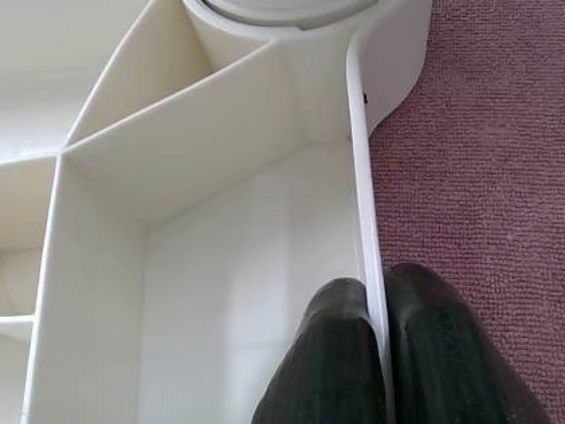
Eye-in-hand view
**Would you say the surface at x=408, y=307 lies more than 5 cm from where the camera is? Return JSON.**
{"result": true}

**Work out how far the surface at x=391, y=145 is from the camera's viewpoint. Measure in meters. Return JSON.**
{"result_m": 0.143}

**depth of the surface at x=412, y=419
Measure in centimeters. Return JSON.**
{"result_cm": 6.2}

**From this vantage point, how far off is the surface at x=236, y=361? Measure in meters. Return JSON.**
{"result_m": 0.130}

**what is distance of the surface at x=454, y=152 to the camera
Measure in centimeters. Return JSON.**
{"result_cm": 13.8}

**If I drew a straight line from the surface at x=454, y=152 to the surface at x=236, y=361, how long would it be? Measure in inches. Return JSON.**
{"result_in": 3.0}

